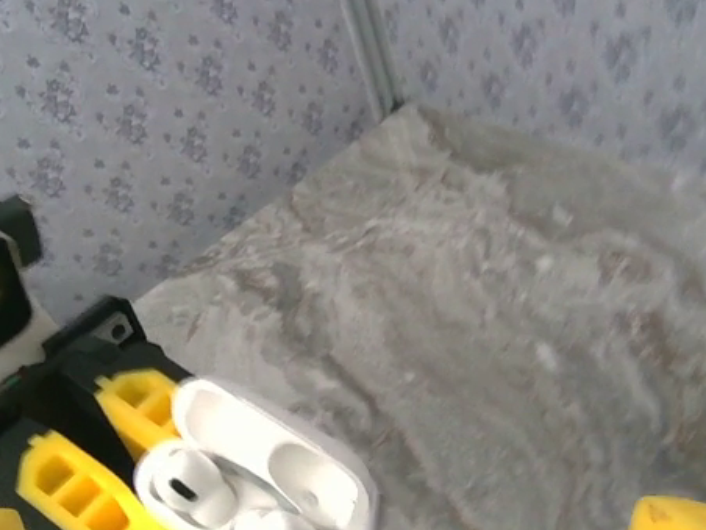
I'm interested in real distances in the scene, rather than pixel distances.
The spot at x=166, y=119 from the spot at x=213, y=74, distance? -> They're about 8.2 cm apart.
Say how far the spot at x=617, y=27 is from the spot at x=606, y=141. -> roughly 12.9 cm
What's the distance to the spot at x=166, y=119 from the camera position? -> Roughly 74.7 cm from the viewpoint.
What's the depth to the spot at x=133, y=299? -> Somewhere near 80.2 cm.
